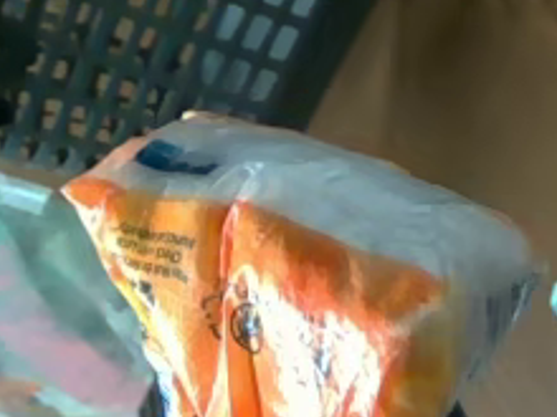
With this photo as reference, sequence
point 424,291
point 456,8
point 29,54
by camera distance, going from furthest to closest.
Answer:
point 29,54
point 456,8
point 424,291

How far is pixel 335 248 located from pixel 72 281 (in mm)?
1055

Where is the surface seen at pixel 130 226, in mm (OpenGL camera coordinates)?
(-16, -2, -90)

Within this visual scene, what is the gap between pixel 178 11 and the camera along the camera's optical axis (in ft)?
1.808

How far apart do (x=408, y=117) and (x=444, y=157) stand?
5.6 centimetres

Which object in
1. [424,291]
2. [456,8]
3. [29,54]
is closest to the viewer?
[424,291]

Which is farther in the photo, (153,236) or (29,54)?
(29,54)

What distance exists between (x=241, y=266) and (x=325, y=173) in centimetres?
1.7

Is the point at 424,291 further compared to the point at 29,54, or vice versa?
the point at 29,54

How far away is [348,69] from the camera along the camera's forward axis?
60.2 centimetres

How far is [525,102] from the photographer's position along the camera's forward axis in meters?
0.405

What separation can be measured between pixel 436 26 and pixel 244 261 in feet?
1.485

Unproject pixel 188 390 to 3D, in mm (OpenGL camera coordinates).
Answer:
(-9, -18, -85)

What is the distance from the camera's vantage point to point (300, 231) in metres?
0.081

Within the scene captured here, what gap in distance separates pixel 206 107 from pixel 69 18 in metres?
0.119

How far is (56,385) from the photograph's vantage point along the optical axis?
3.823 ft

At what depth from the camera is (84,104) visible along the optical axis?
22.70 inches

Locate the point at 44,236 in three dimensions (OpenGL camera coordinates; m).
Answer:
(-0.296, -0.033, -1.057)

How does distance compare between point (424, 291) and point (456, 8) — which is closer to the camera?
point (424, 291)

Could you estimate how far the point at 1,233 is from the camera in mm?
1043

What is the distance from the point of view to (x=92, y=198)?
0.094 metres

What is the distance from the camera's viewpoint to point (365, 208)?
0.085 m
